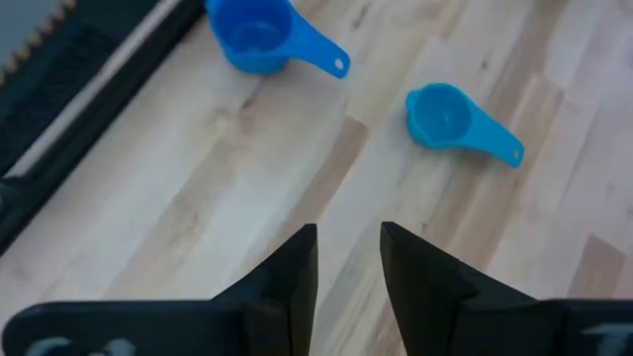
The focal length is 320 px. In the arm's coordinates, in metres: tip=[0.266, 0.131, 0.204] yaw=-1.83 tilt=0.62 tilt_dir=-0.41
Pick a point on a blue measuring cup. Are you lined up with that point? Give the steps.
Blue measuring cup: at (449, 123)
Going straight down, the gripper lands at: (307, 257)
Error right in the picture ≈ 0.149 m
Error up in the picture ≈ 0.138 m
Picture right, in the arm's axes = (cos(yaw), sin(yaw)) = (cos(-1.83), sin(-1.83)) = (-0.256, -0.967)
Picture up, in the arm's axes = (-sin(yaw), cos(yaw)) = (0.967, -0.256)
Move = error right × picture right + error up × picture up = 0.149 × (-0.256, -0.967) + 0.138 × (0.967, -0.256) = (0.095, -0.179) m
Target = tip + move = (0.266, 0.131) + (0.095, -0.179) = (0.361, -0.048) m
Length of the move = √(0.095² + (-0.179)²) = 0.203 m
Lined up (within 0.02 m)? 0.203 ≥ 0.02, so no
